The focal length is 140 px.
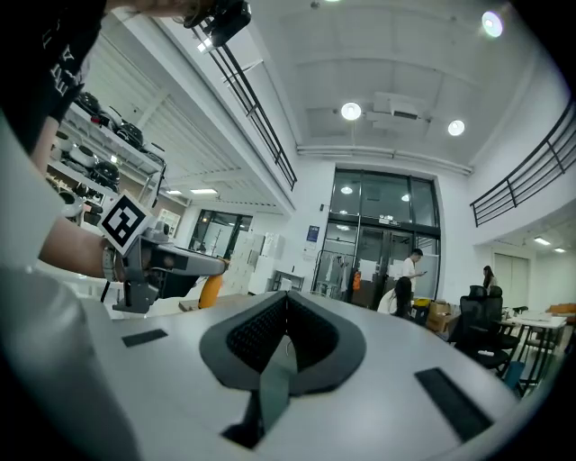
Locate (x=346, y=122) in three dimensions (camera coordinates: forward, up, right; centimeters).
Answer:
(358.4, 337.4, 184.1)

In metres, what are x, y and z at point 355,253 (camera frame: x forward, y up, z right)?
(3.375, -0.726, 1.751)

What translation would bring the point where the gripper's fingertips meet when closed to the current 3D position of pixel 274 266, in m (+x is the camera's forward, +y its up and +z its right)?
(3.278, -0.967, -0.356)

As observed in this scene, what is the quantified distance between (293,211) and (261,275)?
205.3cm

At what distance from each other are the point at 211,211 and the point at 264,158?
4594mm

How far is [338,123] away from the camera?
147.18 inches

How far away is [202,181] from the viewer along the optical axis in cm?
300.5

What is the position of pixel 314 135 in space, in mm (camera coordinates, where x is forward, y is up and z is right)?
(4485, 3381, 946)

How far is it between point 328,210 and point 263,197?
6.305 feet

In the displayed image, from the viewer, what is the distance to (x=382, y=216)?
3371 mm

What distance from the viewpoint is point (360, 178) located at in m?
4.036

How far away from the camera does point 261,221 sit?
4298mm

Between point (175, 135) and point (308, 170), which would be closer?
point (175, 135)

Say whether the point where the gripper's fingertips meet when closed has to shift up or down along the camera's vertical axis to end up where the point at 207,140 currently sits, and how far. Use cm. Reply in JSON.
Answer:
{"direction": "up", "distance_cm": 155.3}

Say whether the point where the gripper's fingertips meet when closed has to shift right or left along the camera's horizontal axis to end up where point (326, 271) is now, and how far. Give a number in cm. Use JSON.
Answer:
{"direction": "right", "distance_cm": 99.3}

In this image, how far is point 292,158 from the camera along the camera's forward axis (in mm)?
4116

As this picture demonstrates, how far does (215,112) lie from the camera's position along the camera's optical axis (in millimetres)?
1254

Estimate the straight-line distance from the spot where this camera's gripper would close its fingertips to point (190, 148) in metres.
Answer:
3.295

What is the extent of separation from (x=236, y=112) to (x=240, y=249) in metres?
3.244

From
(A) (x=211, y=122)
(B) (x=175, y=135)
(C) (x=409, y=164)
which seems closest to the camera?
(A) (x=211, y=122)

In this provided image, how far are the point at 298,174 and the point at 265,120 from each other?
7.238ft

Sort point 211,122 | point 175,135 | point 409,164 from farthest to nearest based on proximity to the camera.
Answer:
point 409,164
point 175,135
point 211,122

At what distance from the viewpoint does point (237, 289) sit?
3.378m

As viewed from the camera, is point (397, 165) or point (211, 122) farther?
point (397, 165)

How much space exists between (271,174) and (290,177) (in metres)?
1.439

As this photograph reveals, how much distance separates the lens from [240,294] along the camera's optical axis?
322.6 cm

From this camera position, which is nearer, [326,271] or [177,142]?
[177,142]
